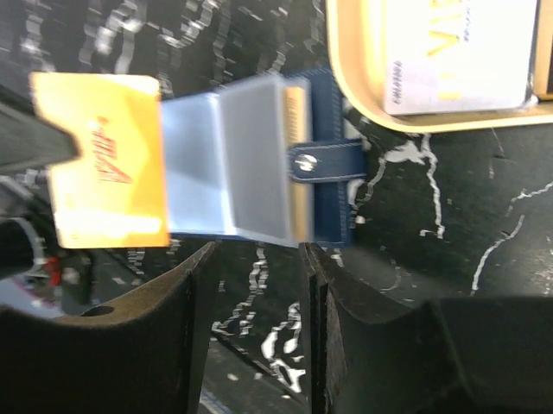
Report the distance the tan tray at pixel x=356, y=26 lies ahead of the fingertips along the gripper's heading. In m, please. Around 0.083 m to go.
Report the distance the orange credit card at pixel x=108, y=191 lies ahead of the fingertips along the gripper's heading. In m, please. Around 0.033 m to go.
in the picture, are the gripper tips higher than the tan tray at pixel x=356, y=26 No.
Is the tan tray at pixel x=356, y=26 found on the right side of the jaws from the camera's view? yes
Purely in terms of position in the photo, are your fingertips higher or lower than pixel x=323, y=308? The fingertips are higher in the photo.
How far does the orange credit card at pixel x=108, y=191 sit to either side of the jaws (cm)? Best guess: 7.5 cm to the left.
